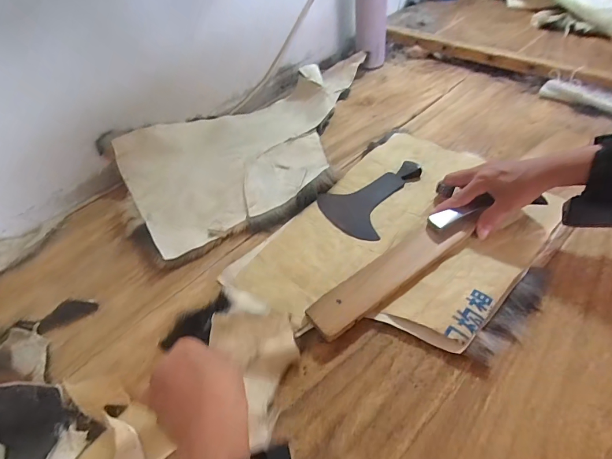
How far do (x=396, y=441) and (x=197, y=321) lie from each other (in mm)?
234

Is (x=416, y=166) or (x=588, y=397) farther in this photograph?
(x=416, y=166)

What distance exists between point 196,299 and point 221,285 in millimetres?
35

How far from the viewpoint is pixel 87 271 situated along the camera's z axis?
0.49 meters

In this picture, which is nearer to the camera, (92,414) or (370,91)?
(92,414)

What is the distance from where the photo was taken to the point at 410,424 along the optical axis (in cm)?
32.3

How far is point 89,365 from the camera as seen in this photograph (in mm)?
391

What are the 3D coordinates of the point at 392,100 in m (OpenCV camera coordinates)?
(0.176, -0.262, 0.724)

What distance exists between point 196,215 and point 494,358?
1.358 feet

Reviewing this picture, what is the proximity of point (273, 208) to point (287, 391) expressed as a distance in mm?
259

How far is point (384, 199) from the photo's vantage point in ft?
1.68

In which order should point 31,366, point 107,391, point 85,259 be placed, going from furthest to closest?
1. point 85,259
2. point 31,366
3. point 107,391

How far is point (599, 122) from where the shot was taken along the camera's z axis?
23.25 inches

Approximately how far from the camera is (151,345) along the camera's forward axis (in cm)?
40.6

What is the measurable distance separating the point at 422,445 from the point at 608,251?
325mm

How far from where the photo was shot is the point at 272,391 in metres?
0.35

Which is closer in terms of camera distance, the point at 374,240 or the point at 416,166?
the point at 374,240

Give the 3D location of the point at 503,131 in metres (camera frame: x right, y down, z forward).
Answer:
(0.337, -0.168, 0.609)

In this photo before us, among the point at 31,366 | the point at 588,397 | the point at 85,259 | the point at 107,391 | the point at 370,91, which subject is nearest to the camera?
the point at 588,397

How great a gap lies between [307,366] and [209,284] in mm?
170

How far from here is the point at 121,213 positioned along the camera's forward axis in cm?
54.3

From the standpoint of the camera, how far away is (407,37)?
860 mm

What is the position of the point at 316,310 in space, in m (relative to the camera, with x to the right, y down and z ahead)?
(0.012, 0.087, 0.386)
